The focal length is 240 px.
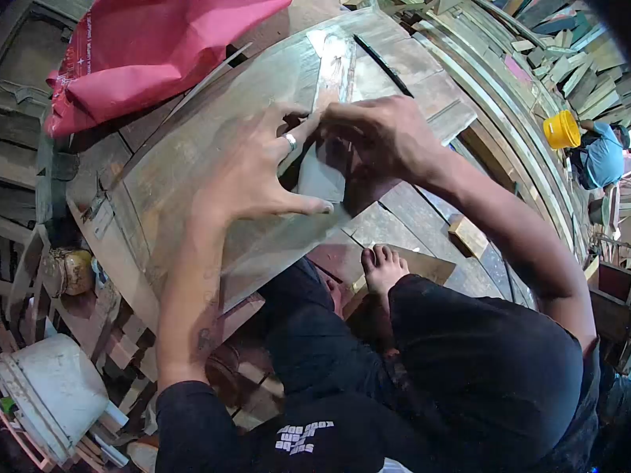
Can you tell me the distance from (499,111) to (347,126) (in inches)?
48.29

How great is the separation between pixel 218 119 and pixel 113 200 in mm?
218

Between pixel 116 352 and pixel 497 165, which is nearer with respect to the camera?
pixel 116 352

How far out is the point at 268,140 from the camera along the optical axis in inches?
9.15

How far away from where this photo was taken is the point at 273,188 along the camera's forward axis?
24.1cm

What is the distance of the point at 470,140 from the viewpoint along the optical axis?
2.961 feet

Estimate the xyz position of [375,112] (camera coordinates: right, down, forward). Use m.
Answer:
(0.057, -0.113, 0.198)

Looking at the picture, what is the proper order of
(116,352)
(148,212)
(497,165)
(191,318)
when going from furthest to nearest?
1. (497,165)
2. (116,352)
3. (148,212)
4. (191,318)

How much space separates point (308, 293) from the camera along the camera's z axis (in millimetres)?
491

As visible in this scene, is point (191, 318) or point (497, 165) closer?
point (191, 318)

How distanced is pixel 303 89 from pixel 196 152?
0.166 meters

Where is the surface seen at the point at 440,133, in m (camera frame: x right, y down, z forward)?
(0.186, -0.151, 0.300)

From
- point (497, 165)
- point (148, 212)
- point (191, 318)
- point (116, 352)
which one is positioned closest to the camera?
point (191, 318)

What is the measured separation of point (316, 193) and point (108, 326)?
530 millimetres

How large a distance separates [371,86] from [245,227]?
0.257 meters

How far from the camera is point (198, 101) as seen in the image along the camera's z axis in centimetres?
27.9

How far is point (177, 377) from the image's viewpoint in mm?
245

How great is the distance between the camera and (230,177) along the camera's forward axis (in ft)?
0.738

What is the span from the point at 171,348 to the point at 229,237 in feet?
0.540

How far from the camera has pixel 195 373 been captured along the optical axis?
252 millimetres

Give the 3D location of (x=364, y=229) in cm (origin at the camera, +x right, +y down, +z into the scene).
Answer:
(20.6, -3.2, 100.6)

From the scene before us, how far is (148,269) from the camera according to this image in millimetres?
294
